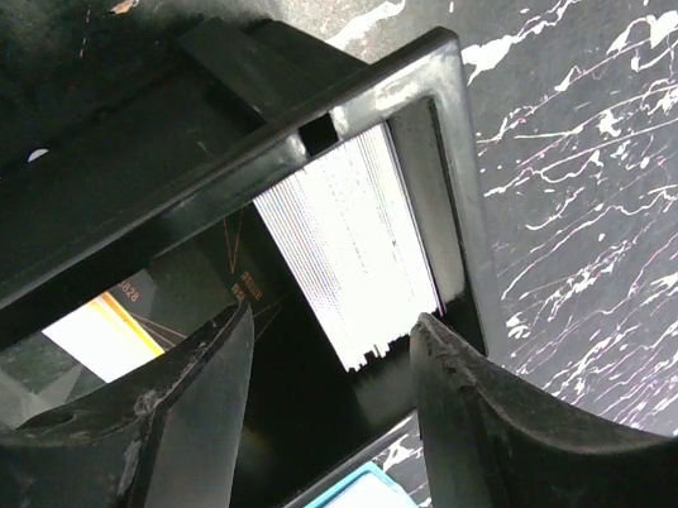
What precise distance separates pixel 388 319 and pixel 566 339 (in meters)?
0.253

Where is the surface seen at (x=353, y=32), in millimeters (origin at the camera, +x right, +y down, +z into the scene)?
(5, -74, 183)

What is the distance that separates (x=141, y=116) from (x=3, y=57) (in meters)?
0.036

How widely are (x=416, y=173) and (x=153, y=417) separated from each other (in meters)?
0.091

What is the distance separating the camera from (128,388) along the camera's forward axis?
8.9 centimetres

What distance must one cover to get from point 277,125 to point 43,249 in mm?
58

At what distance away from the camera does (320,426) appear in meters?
0.177

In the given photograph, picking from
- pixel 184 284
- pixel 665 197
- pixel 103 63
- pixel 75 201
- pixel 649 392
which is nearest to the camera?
pixel 75 201

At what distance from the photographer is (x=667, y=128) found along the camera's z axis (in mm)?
305

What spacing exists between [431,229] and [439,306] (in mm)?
40

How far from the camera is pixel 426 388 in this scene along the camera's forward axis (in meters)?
0.117

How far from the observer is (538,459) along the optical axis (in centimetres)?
5.5

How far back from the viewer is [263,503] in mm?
167

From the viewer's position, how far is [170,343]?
0.578ft

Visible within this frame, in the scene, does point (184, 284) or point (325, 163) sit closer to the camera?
point (325, 163)

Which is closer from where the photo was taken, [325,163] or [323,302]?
[325,163]

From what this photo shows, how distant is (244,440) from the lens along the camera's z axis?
177mm

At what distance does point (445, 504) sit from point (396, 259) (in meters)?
0.079

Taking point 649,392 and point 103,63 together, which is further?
point 649,392

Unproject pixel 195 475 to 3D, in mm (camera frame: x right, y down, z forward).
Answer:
(-24, 37, 91)

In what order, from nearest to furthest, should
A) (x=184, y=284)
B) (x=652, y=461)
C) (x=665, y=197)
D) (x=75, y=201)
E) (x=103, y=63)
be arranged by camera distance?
(x=652, y=461) → (x=75, y=201) → (x=103, y=63) → (x=184, y=284) → (x=665, y=197)

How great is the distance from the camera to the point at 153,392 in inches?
3.47

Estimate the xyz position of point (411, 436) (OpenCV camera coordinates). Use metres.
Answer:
(0.046, 0.116, 0.346)
